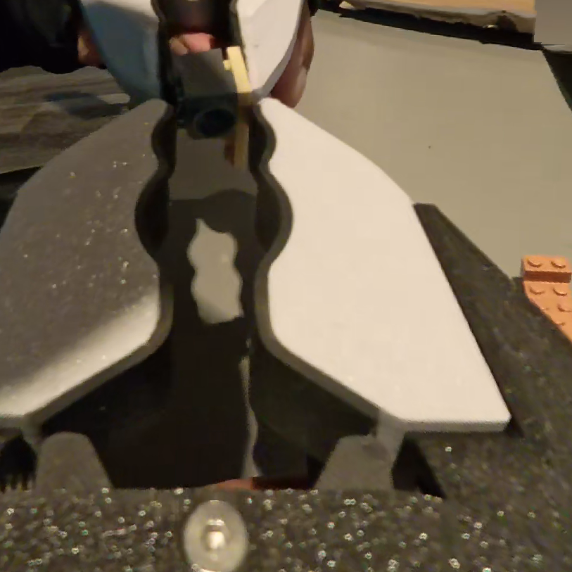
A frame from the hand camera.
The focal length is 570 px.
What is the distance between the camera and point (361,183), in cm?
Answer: 10.1
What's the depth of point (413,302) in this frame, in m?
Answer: 0.083
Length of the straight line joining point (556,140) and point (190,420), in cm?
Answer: 24.3
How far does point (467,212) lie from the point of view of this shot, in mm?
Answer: 284
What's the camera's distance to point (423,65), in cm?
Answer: 39.4
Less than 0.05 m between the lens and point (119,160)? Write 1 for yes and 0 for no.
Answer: 0
